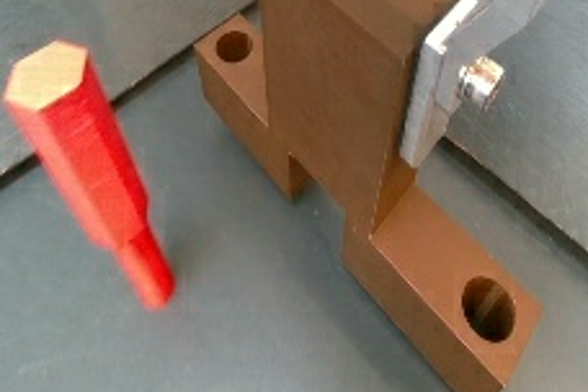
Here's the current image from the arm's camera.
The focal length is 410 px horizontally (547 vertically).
- What's the physical length of the red peg? Roughly is fine. Say it as you would aloud.
- Ninety-nine millimetres.
- From where this photo was taken, how far away is the red peg? Roughly is fine. Say it as you would aloud.
- One hundred nine millimetres.
